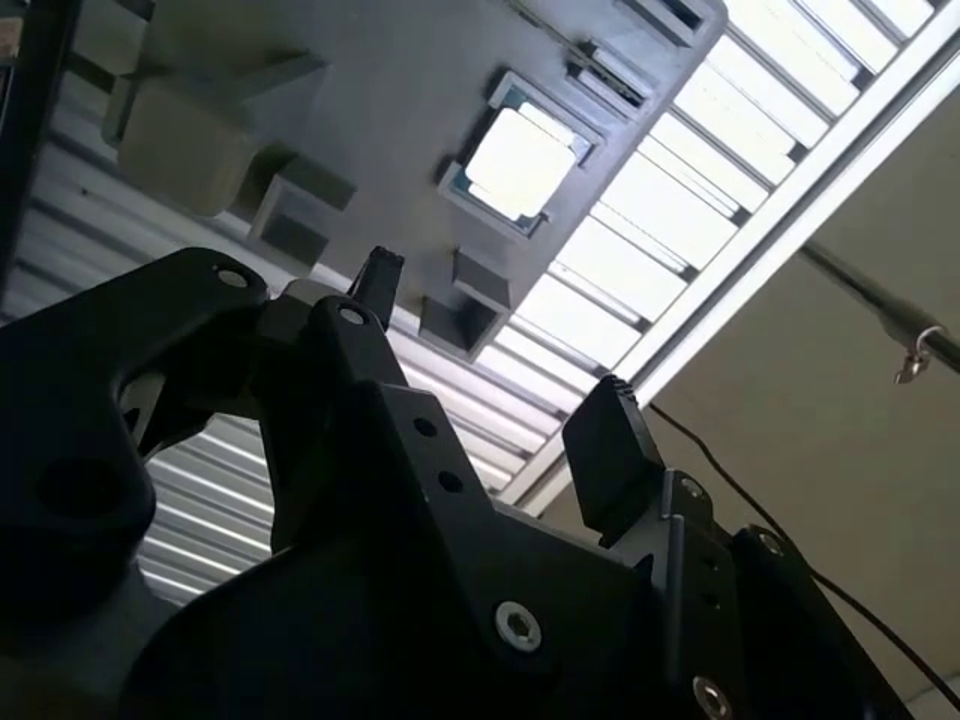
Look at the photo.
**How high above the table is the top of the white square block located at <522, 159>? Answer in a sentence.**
Measured up from the table, the highest point of the white square block located at <522, 159> is at 1.9 cm.

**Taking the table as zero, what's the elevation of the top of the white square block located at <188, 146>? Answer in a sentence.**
Measured up from the table, the highest point of the white square block located at <188, 146> is at 14.0 cm.

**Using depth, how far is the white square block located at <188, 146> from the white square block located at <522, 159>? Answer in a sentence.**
The distance of the white square block located at <188, 146> from the white square block located at <522, 159> is about 16.2 cm.

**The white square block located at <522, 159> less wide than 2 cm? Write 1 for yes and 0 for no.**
0

